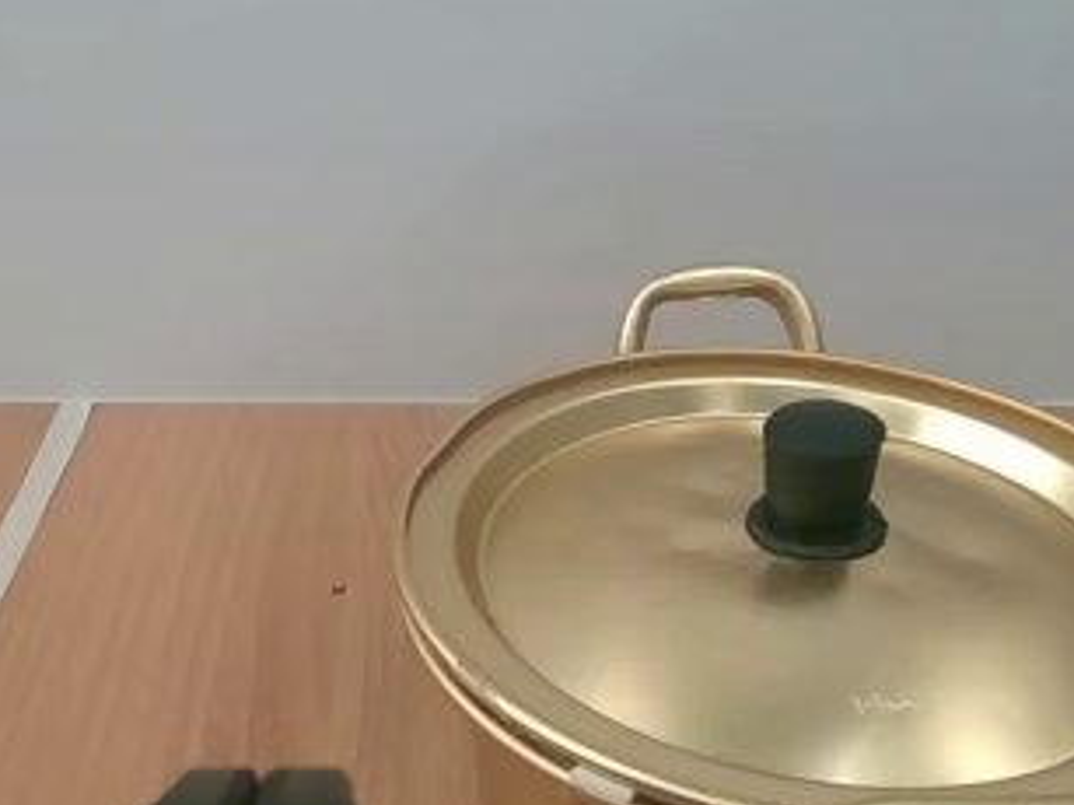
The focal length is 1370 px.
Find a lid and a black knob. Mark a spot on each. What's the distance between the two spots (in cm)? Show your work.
Lid: at (778, 586), depth ≈ 26.2 cm
Black knob: at (816, 509), depth ≈ 26.7 cm
Gap across the image ≈ 1.7 cm
Depth gap = 26.7 - 26.2 = 0.5 cm
Total distance = √(gap across the image² + depth gap²) = √(1.7² + 0.5²) = 1.8 cm
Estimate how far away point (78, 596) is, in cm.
39.6
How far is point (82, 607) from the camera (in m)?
0.39
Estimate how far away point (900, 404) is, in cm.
33.4
